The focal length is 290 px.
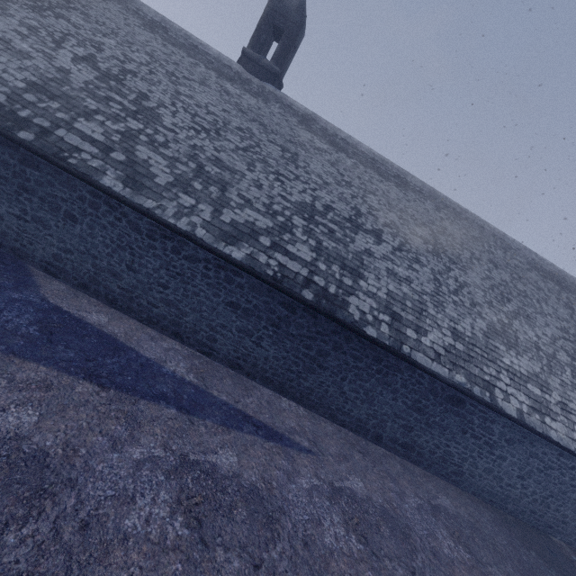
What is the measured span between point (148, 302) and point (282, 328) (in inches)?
147

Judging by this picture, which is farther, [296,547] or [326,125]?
[326,125]

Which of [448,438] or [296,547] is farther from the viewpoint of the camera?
[448,438]

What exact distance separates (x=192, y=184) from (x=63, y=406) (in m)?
6.09

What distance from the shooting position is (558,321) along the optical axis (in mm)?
11625

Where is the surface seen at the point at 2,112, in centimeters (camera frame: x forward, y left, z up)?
(704, 698, 428)

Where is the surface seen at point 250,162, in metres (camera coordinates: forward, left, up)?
(9.73, 1.26, 4.24)

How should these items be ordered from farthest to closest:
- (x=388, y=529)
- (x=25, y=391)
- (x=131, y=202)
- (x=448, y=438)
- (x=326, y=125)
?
1. (x=326, y=125)
2. (x=448, y=438)
3. (x=131, y=202)
4. (x=388, y=529)
5. (x=25, y=391)

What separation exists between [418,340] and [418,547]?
469 centimetres

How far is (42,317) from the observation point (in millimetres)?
6238

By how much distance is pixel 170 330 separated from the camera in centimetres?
805

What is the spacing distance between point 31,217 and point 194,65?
8635mm

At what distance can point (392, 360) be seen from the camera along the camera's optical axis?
818 centimetres

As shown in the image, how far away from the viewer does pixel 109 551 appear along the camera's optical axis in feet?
11.2

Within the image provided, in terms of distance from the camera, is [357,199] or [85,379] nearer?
[85,379]

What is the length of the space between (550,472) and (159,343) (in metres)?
12.3

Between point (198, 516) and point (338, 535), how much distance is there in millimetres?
2704

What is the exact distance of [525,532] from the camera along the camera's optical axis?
8.77 metres

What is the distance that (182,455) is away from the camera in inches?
198

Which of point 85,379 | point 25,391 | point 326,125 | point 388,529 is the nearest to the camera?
point 25,391

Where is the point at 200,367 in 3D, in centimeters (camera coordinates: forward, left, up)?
(759, 231, -210)

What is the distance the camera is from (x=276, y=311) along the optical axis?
7906mm

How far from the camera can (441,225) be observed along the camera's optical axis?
1223 centimetres
